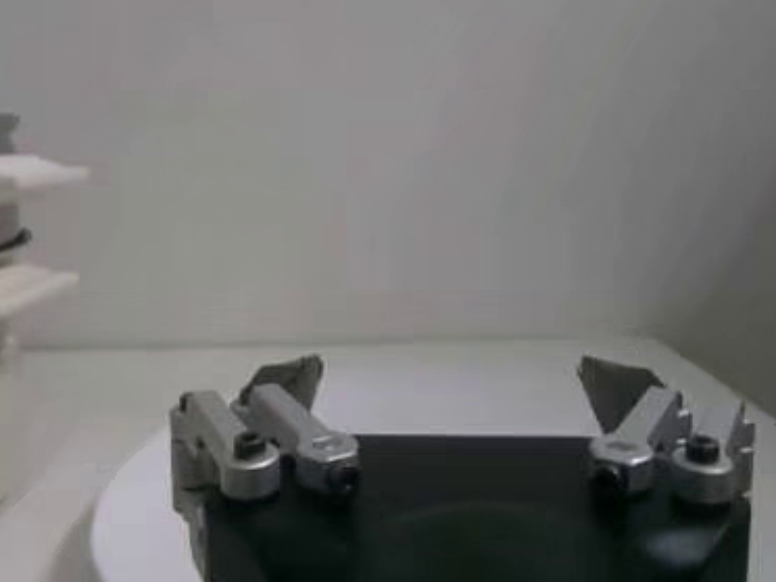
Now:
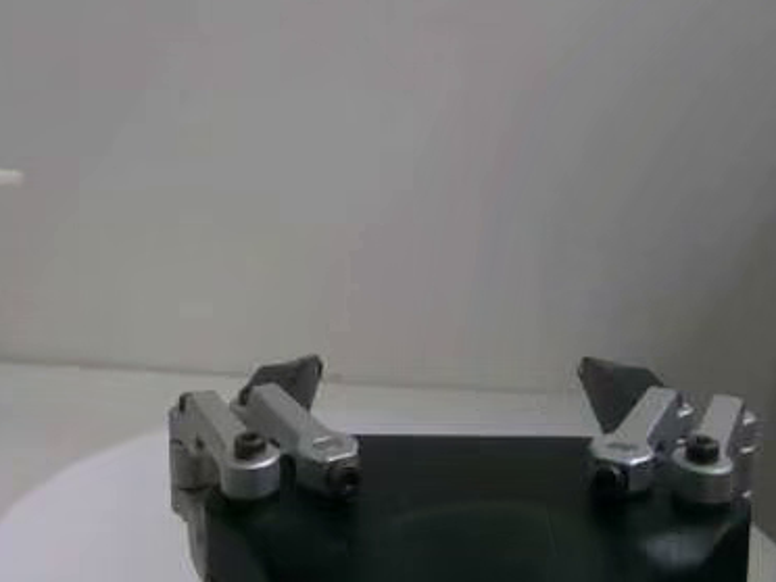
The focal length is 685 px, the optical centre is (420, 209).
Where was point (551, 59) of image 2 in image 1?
[565, 7]
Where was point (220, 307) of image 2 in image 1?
[268, 278]
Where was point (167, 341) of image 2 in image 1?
[223, 314]
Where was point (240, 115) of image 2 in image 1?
[269, 93]
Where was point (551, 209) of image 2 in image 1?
[577, 155]
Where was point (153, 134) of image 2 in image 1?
[188, 119]
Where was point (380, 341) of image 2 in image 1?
[424, 296]
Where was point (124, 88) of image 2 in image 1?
[155, 77]
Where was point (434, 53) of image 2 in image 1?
[450, 13]
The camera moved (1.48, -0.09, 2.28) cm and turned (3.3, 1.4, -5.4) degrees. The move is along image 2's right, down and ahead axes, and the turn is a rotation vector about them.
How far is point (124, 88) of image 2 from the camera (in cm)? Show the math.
Match in image 1: (155, 77)
Lens distortion: small
With the camera's turn undone = (155, 77) rotated by (-3.3, -1.4, 5.4) degrees = (150, 91)
Parallax in x = 150 − 124 = 26 px
Pixels from centre = 150 − 420 = -270 px
Depth = (focal length × move right − pixels from centre × move ahead) / parallax = (685 × 1.48 − (-270) × 2.28) / 26 = (1013.8 − (-615.6)) / 26 = 1629.4 / 26 = 62.7 cm
